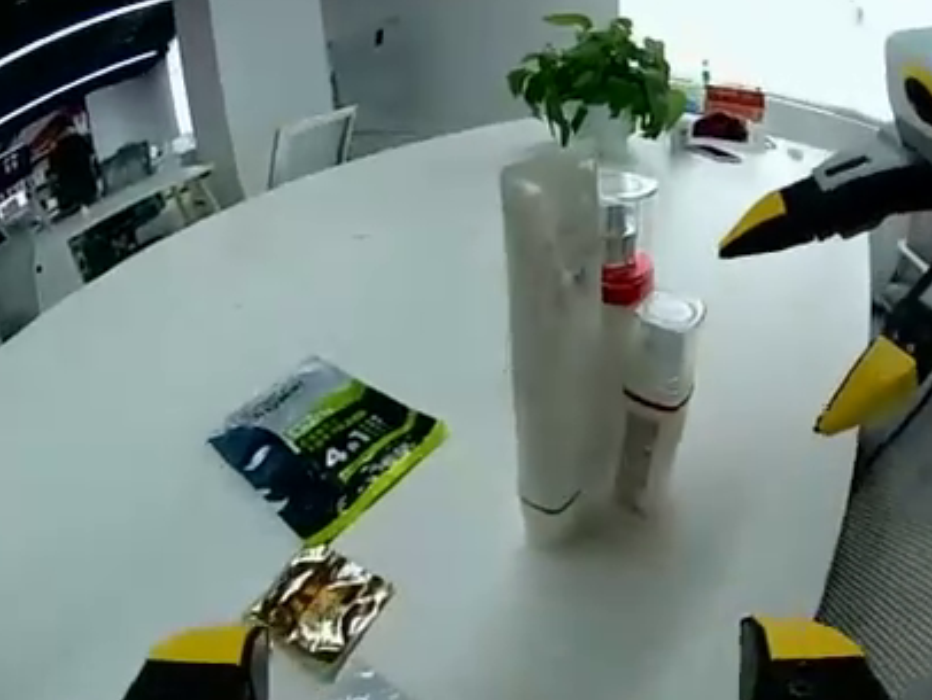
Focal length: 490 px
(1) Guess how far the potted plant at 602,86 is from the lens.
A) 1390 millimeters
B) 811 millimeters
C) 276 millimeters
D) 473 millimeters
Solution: B
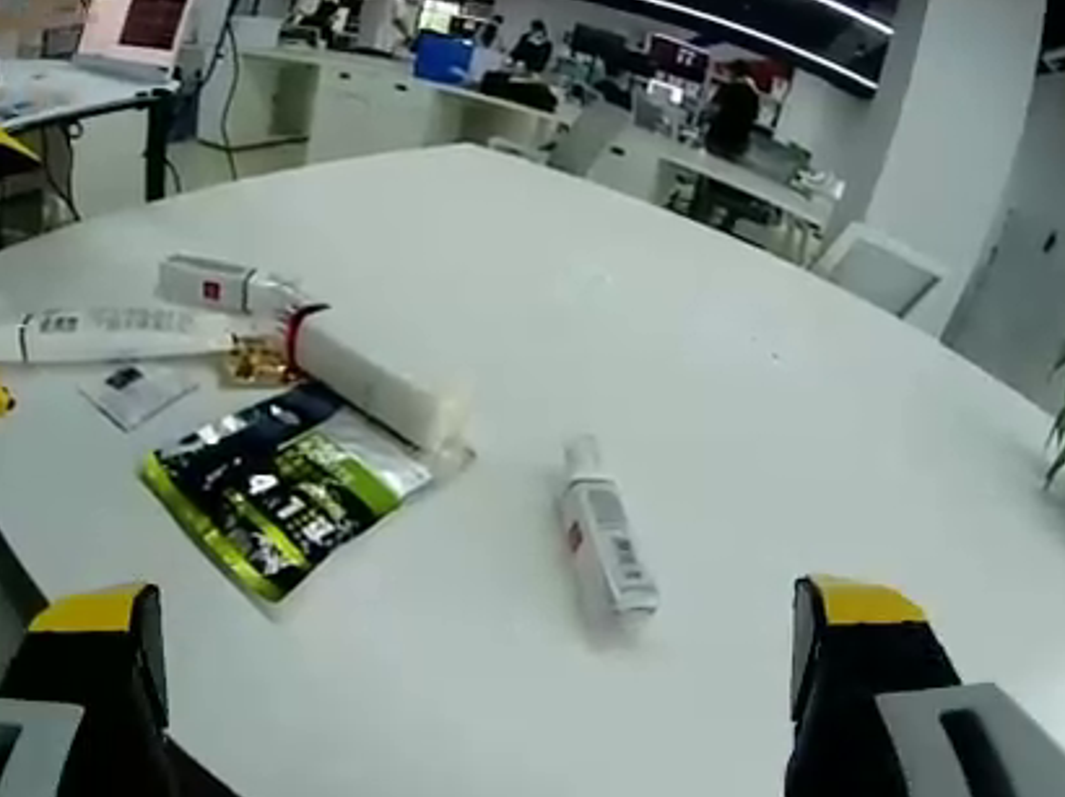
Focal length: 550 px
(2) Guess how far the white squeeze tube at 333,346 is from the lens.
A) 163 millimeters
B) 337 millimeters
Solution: B
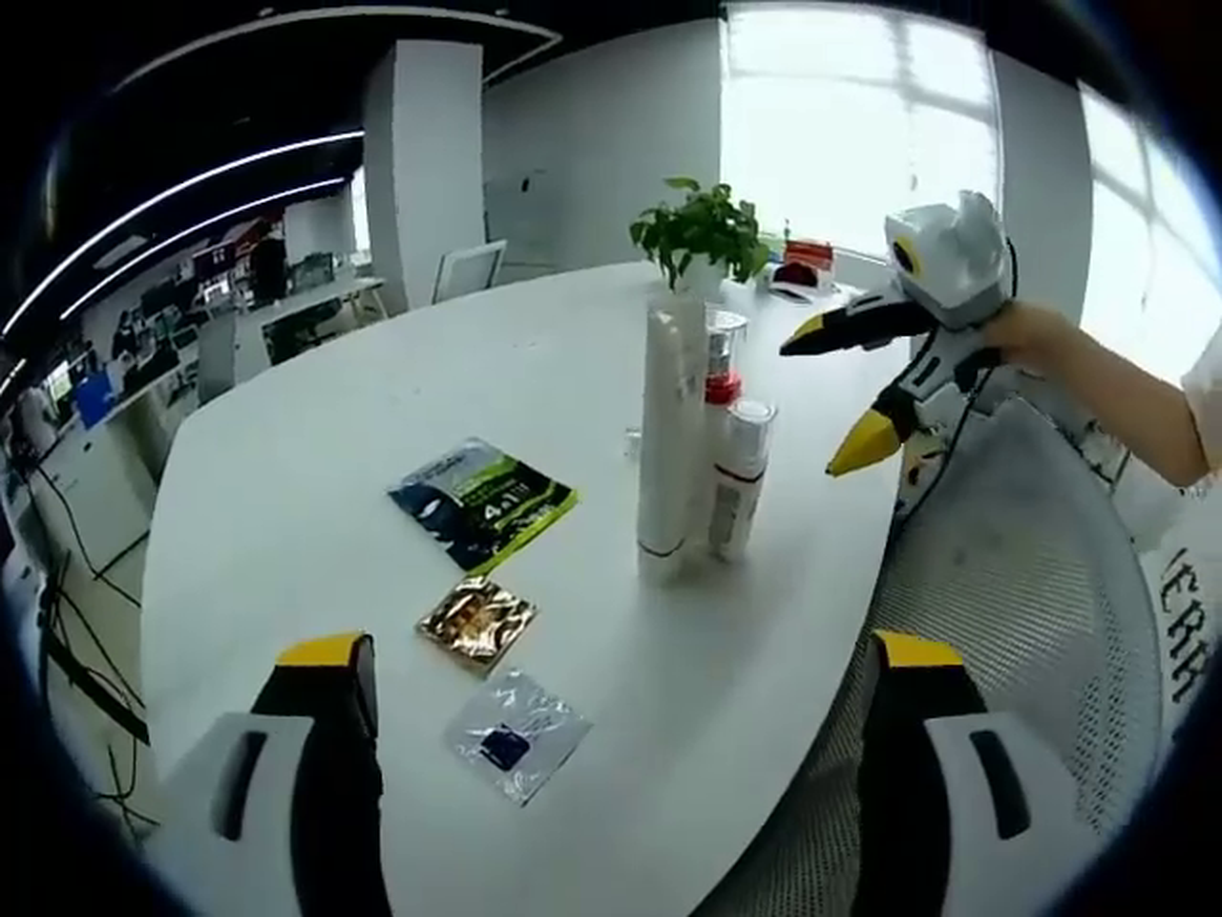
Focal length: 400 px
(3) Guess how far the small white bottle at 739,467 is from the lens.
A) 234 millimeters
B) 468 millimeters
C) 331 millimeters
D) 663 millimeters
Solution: A
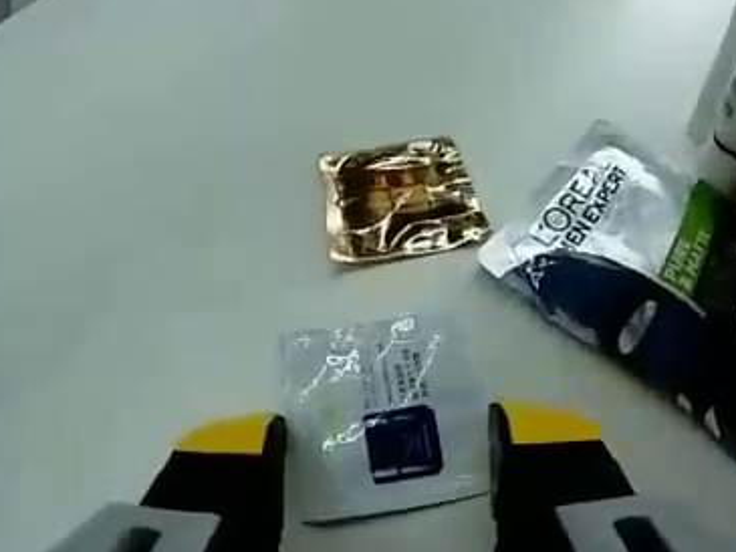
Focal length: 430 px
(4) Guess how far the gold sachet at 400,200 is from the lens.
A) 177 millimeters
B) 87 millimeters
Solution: A
